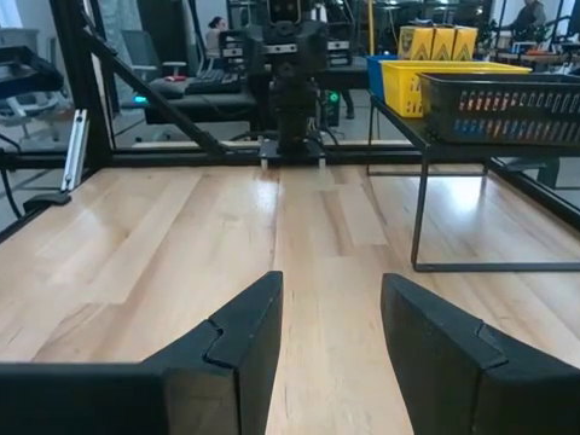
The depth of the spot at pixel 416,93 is 17 in.
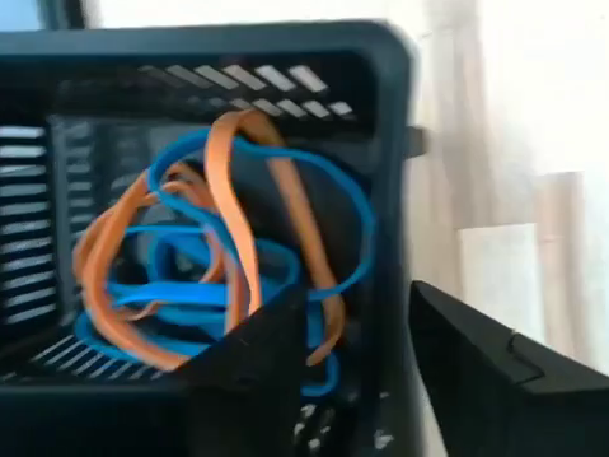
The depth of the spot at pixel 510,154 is 9 in.
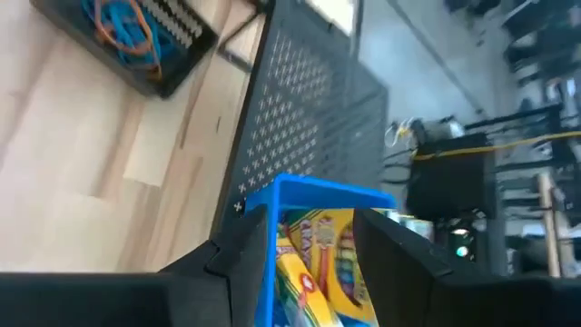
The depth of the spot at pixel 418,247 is 3 in.
